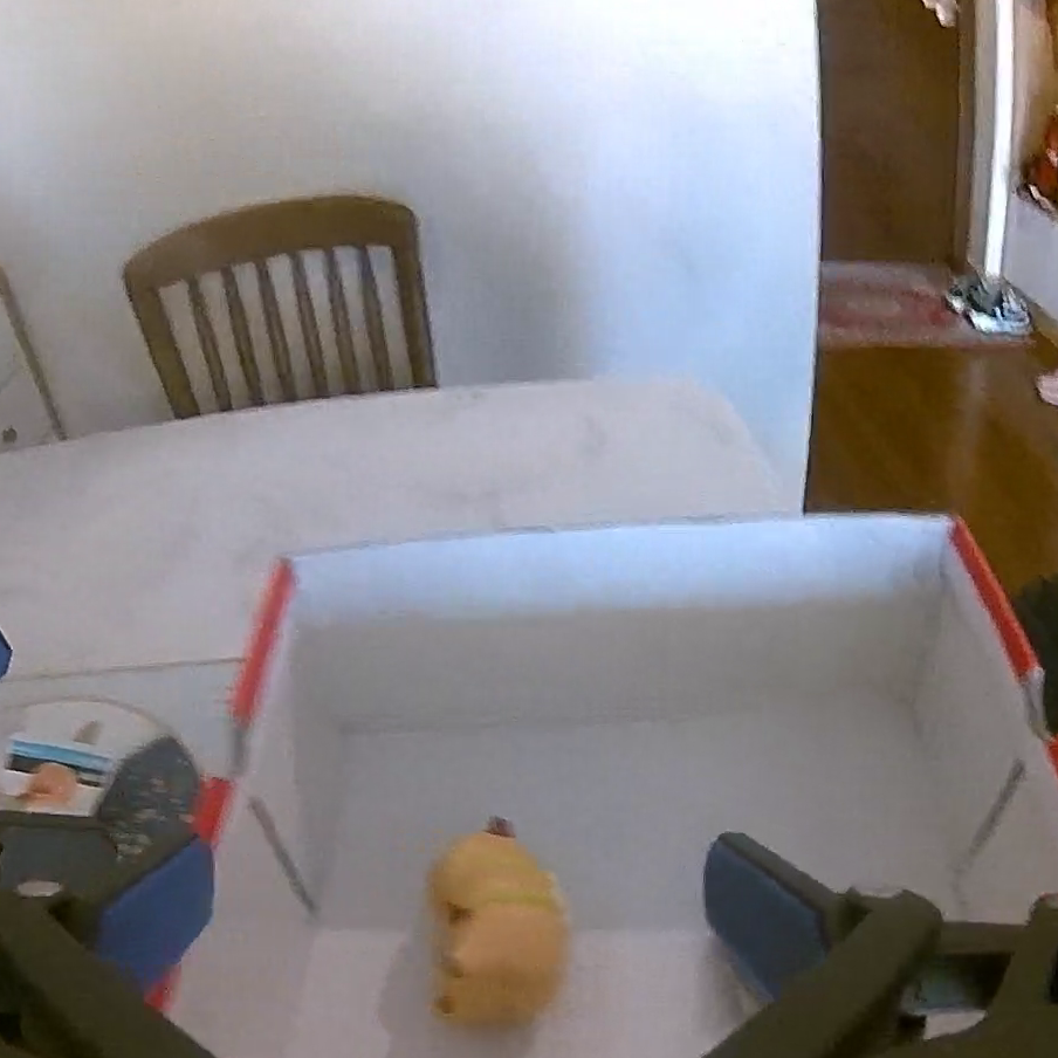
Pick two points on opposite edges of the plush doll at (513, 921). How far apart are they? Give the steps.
True size ≈ 4.5 cm
Edges: (437, 924), (567, 919)
Size in the image = √((567 - 437)² + (924 - 919)²) = 130 px
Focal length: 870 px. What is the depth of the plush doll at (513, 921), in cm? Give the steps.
Depth = focal length · true size / size in the image = 870 · 4.5 / 130 = 30.1 cm
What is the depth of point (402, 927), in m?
0.332
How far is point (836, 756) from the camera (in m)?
0.360
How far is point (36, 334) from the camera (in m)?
1.281
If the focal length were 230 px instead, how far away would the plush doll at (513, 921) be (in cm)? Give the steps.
Depth = focal length · true size / size in the image = 230 · 4.5 / 130 = 8.0 cm
